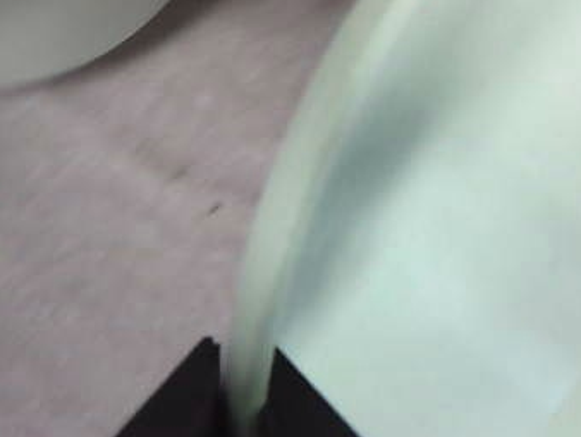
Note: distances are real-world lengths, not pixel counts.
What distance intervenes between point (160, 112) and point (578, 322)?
0.24 meters

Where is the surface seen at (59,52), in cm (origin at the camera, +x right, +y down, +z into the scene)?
(-9.6, -6.9, 31.4)

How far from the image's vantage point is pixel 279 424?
3.81 inches

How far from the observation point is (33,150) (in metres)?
0.36

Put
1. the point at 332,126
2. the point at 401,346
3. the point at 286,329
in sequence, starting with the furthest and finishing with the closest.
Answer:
the point at 401,346
the point at 286,329
the point at 332,126

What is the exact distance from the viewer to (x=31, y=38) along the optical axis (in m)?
0.29

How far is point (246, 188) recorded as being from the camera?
0.38 m

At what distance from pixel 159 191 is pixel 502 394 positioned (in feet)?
0.76

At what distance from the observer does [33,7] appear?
0.27 metres

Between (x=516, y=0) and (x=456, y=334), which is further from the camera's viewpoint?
(x=456, y=334)

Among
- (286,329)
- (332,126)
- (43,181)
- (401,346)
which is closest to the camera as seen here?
(332,126)

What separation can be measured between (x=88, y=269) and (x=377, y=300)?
24.1 cm

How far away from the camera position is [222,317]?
0.37 m

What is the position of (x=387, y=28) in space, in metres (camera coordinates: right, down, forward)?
(0.012, -0.024, 0.098)

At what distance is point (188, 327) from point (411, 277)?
231 mm

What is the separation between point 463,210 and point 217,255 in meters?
0.23

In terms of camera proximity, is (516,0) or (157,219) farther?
(157,219)

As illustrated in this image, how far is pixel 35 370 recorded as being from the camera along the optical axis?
14.03 inches

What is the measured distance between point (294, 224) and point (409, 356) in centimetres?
7.0

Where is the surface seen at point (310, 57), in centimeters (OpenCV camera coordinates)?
(1.0, -8.3, 39.7)

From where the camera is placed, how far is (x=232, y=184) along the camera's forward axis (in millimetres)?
382

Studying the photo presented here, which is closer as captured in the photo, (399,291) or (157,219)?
(399,291)

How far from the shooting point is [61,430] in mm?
357
